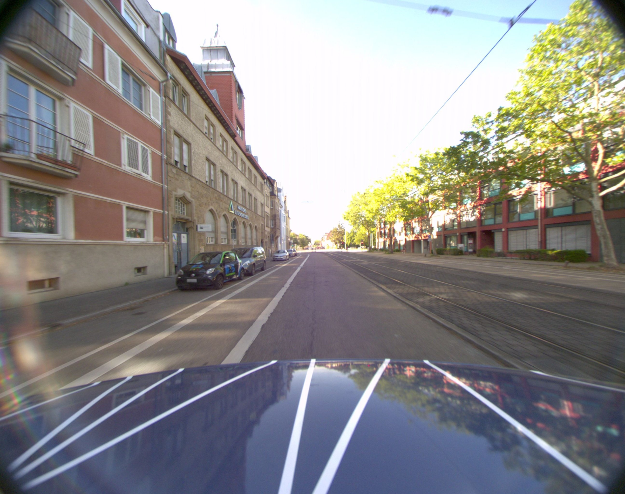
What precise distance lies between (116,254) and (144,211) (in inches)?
101

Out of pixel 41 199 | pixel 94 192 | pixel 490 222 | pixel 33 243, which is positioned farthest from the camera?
pixel 490 222

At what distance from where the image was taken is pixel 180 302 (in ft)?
24.2

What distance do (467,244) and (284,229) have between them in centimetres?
3850

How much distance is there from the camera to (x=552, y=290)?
7089mm

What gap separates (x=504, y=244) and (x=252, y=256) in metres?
26.3

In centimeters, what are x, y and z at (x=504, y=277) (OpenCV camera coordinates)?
(919, 135, 1060)

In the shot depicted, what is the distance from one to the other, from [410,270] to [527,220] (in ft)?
57.0

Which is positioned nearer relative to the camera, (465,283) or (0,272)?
(0,272)

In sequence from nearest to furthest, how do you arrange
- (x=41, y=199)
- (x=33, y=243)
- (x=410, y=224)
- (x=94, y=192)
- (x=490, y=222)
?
(x=33, y=243) → (x=41, y=199) → (x=94, y=192) → (x=490, y=222) → (x=410, y=224)

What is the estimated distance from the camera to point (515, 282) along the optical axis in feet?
28.5

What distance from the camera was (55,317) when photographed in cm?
571

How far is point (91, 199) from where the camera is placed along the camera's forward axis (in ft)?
26.4

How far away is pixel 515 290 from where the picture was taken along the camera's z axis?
7.24 metres

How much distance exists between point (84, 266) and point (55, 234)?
1309mm

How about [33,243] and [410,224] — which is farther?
[410,224]

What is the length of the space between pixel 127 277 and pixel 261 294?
6424mm

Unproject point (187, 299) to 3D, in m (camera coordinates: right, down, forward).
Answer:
(-4.48, 1.78, 7.80)

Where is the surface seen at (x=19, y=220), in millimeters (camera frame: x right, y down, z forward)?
(-8844, -869, 6600)

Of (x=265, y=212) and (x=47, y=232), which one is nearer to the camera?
(x=47, y=232)

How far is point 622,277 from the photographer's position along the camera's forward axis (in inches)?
411

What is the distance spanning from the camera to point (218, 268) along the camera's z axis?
8.96 metres

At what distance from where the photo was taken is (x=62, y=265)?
23.3 feet
